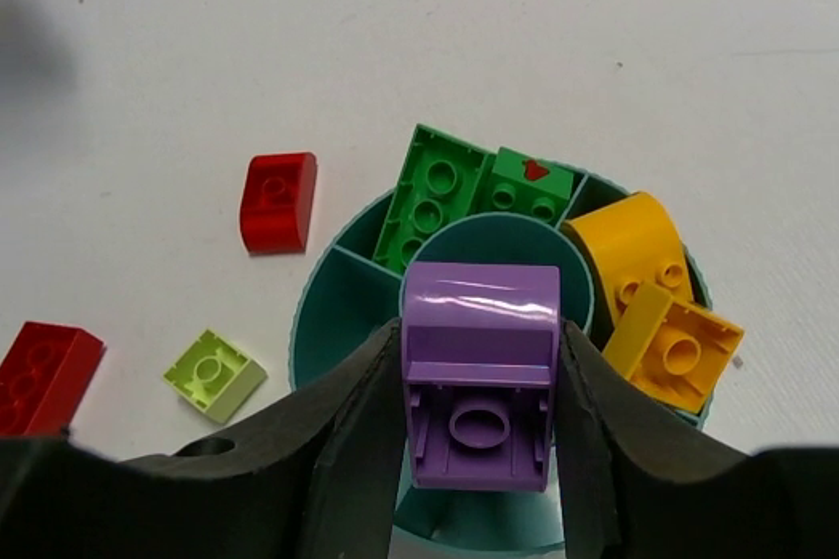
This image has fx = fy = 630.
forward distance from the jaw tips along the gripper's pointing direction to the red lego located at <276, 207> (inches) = 6.2
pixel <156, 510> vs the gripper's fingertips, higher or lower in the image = lower
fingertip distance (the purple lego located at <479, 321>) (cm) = 2.1
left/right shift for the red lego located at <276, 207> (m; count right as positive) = -0.122
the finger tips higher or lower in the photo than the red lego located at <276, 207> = lower
